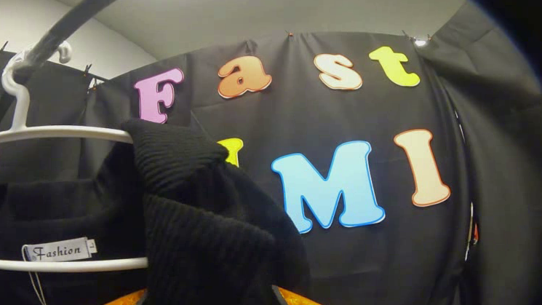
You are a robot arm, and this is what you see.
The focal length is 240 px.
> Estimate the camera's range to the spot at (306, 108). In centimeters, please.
85.6 cm.
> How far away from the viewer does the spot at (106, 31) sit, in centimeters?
166.6 cm.
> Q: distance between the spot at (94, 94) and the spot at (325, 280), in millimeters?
1470 mm.
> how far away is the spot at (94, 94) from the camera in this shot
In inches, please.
39.4 in.
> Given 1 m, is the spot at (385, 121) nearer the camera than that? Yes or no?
Yes.
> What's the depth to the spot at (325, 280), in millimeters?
603 mm.
